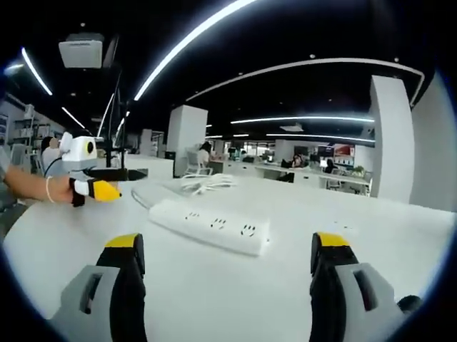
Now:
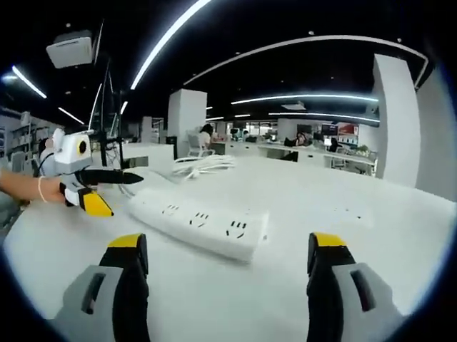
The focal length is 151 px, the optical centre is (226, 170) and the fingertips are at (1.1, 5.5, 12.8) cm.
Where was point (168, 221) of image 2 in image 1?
[187, 225]
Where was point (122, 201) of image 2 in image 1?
[139, 210]
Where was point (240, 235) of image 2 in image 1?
[251, 234]
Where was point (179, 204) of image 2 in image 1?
[198, 213]
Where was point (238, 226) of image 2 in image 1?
[249, 228]
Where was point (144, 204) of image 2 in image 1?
[165, 212]
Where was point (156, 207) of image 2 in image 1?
[176, 215]
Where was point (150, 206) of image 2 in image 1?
[170, 214]
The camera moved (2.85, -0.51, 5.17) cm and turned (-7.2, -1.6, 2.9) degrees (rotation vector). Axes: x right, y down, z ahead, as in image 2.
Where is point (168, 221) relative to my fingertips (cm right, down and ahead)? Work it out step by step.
Same point in image 1: (187, 225)
Lens distortion: too large to triangulate
Depth: about 17.5 cm
Right of the camera: about -7.5 cm
Down from the camera: about 6.5 cm
From the fingertips = (right, down, depth) - fingertips = (-7.5, 6.5, 17.5) - (1.1, 5.5, 12.8) = (-8.6, 1.0, 4.7) cm
Would closing now pinch that exact spot? no
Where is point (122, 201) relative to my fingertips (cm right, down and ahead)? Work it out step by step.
Same point in image 1: (139, 210)
Lens distortion: too large to triangulate
Depth: about 25.1 cm
Right of the camera: about -21.4 cm
Down from the camera: about 6.4 cm
From the fingertips = (right, down, depth) - fingertips = (-21.4, 6.4, 25.1) - (1.1, 5.5, 12.8) = (-22.5, 0.9, 12.3) cm
Would closing now pinch that exact spot? no
